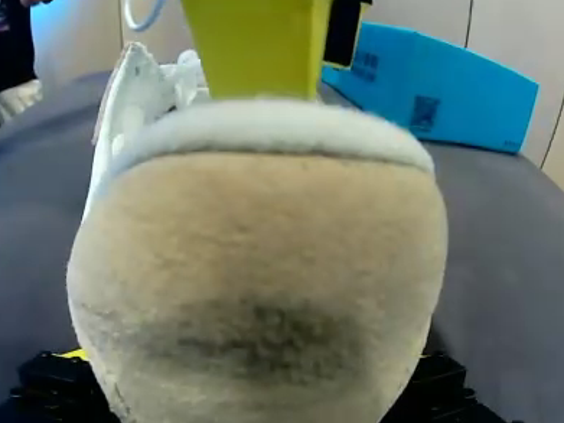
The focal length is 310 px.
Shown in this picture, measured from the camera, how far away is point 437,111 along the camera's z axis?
0.354m

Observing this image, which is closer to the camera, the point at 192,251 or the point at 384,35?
the point at 192,251

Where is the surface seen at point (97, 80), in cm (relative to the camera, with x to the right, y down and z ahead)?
(-44.5, -33.8, 60.2)

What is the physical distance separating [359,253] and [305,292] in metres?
0.011

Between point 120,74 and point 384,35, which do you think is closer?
point 120,74

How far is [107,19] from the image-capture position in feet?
4.564

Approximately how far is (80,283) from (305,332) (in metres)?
0.041

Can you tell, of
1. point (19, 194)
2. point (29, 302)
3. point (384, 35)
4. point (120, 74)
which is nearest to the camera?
point (120, 74)

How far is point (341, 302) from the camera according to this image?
0.047m

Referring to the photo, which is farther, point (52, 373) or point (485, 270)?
point (485, 270)

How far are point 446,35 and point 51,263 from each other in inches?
83.65

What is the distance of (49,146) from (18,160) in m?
0.046

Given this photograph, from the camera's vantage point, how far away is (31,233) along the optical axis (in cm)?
16.9

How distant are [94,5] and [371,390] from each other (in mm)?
2178

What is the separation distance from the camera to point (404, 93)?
1.114 feet

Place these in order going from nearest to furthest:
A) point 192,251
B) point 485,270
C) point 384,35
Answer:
point 192,251 → point 485,270 → point 384,35

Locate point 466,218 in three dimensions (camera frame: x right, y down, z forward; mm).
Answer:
(167, 4, 237)

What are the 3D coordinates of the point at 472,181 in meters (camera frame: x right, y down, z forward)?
(0.221, -0.037, 0.301)

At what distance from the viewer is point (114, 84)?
0.281ft

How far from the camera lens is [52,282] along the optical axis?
5.50 inches

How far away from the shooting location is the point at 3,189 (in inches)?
8.30

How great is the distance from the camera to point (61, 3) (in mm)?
1219

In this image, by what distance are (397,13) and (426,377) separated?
197.6 cm
